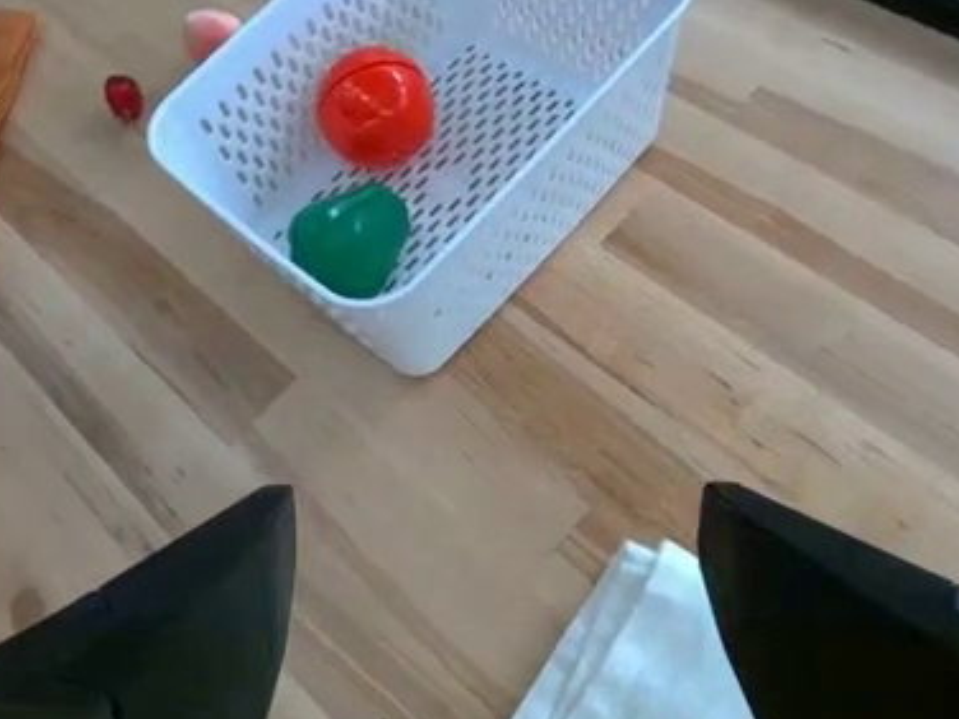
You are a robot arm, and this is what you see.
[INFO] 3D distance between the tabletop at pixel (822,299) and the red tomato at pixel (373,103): 21.1 cm
